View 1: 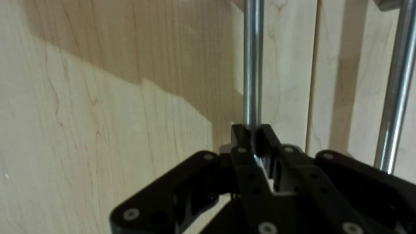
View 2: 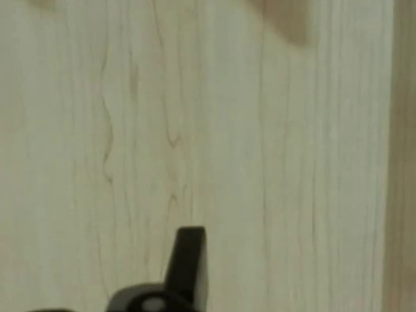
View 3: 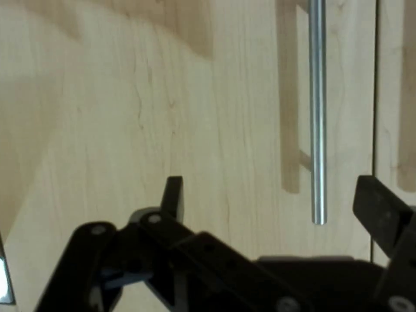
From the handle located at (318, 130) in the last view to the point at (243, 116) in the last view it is 0.068 m.
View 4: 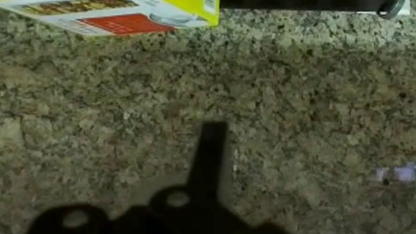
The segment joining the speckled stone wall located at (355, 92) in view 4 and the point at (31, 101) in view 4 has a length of 0.431 m.
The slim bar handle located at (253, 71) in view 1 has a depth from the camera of 0.151 m.
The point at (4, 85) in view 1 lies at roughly 0.198 m from the camera.
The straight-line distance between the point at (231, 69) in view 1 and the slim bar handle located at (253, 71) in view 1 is 0.033 m.
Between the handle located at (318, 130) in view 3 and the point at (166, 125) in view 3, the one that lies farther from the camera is the point at (166, 125) in view 3.
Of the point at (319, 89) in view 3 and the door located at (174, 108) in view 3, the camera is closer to the point at (319, 89) in view 3.
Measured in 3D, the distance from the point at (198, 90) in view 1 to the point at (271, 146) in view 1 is 0.074 m.
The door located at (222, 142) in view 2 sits 0.265 m from the camera.
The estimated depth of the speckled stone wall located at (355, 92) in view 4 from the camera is 0.741 m.
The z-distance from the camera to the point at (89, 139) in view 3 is 0.321 m.
